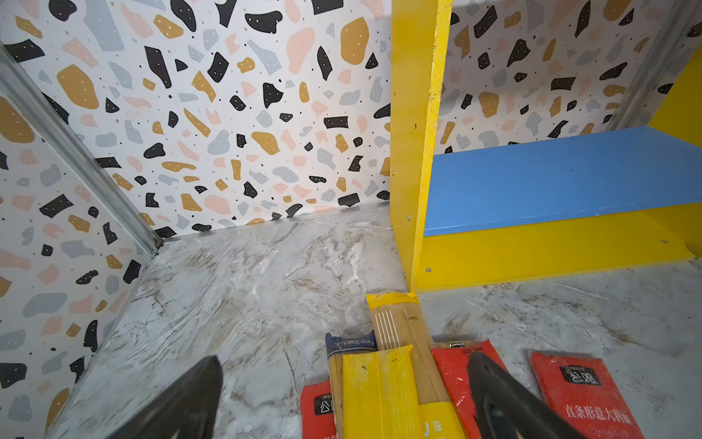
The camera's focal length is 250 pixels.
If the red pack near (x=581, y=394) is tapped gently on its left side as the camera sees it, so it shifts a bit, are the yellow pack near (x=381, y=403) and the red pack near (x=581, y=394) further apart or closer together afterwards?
Further apart.
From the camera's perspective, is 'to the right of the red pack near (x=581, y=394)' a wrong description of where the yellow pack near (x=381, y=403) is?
Yes.
